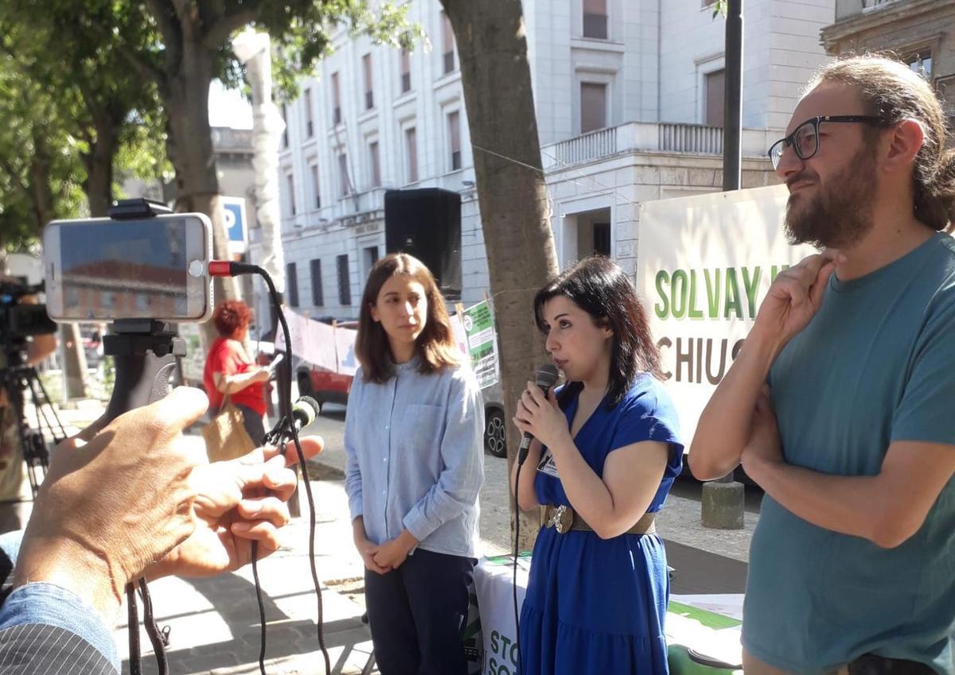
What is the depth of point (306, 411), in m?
1.63
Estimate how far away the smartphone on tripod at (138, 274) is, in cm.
131.5
